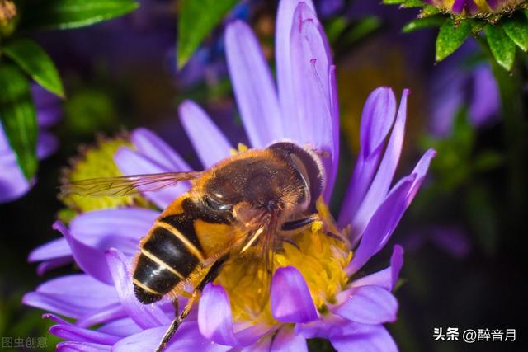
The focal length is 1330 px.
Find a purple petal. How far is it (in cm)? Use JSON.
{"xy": [313, 90], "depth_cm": 7.9}
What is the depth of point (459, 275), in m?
0.097
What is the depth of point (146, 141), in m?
0.084
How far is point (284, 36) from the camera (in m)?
0.080
